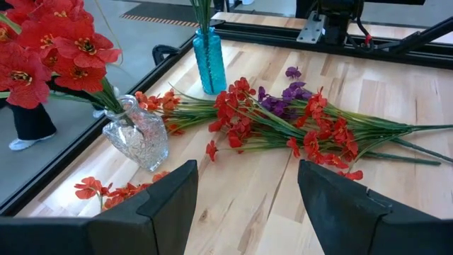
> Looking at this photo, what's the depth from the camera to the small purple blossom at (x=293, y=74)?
The depth is 51.3 cm.
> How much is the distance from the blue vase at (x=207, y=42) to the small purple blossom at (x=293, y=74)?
About 20.7 cm, straight-line.
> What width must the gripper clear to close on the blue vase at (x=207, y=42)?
Around 5.0 cm, I'd say.
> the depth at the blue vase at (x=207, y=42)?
43.0 cm or so.
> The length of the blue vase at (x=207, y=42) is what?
Estimated 12.5 cm.
